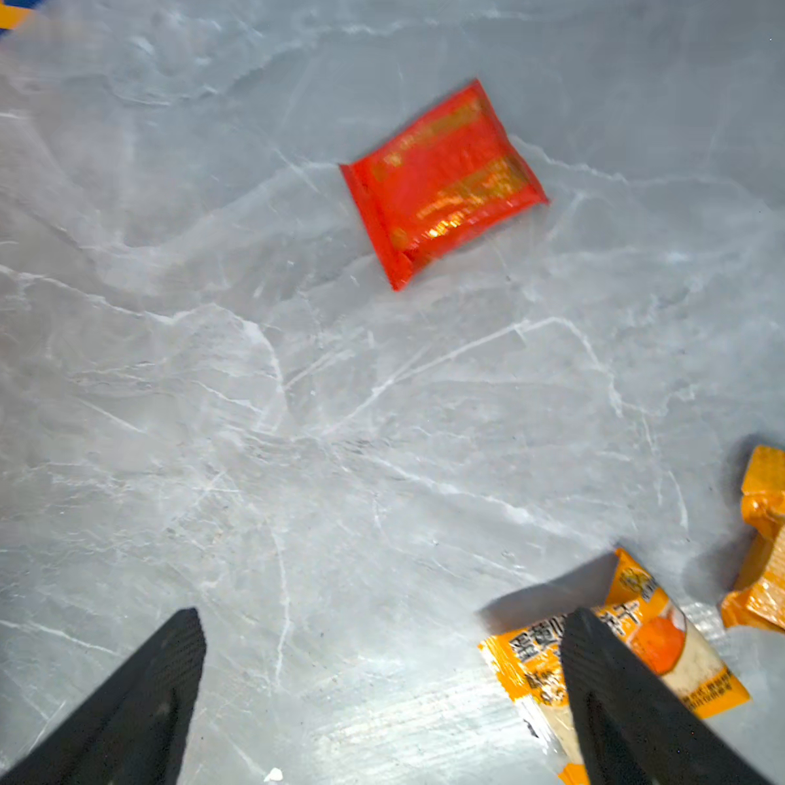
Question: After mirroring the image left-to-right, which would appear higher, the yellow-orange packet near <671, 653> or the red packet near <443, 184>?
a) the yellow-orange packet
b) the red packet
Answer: b) the red packet

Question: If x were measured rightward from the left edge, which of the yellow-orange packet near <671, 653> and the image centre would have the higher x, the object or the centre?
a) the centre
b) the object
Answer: b) the object

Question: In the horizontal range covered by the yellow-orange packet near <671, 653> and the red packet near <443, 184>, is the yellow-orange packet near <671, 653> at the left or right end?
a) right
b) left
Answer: a) right

